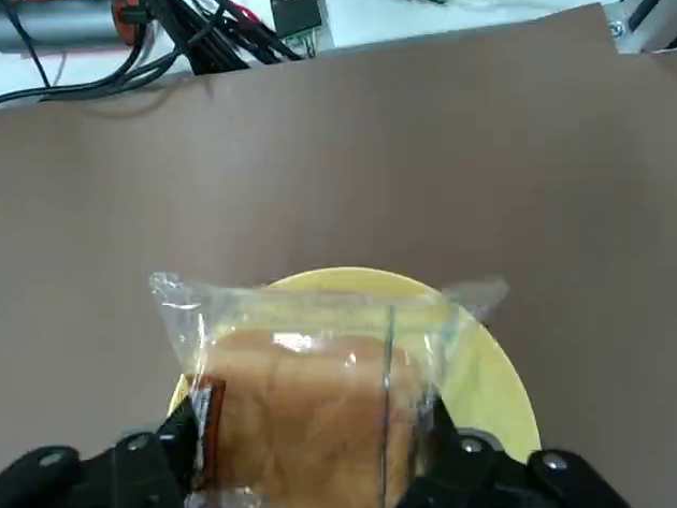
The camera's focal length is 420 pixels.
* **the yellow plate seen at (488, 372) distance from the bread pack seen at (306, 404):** 12.0 centimetres.
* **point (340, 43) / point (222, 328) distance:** 23.2 centimetres.
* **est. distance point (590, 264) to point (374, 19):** 22.0 centimetres.
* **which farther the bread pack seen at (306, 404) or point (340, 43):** Point (340, 43).
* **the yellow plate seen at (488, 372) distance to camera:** 21.2 centimetres.
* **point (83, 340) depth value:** 24.8 centimetres.
